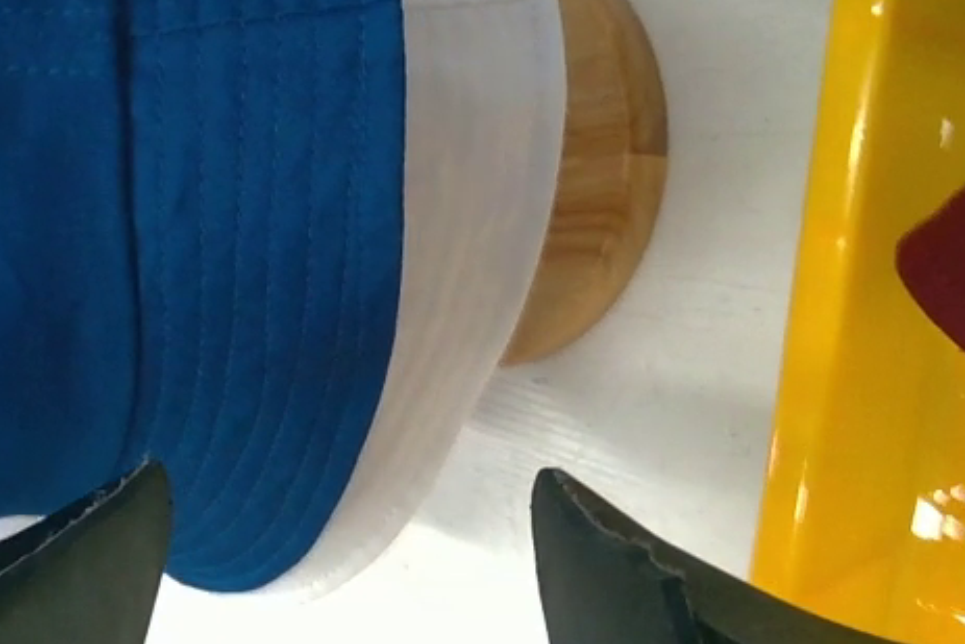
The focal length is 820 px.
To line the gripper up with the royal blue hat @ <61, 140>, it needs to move 5.2 centimetres to the left.
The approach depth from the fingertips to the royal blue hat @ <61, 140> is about 4.5 centimetres.
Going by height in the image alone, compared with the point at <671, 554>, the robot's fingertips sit higher.
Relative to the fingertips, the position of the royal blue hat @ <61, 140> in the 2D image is higher.
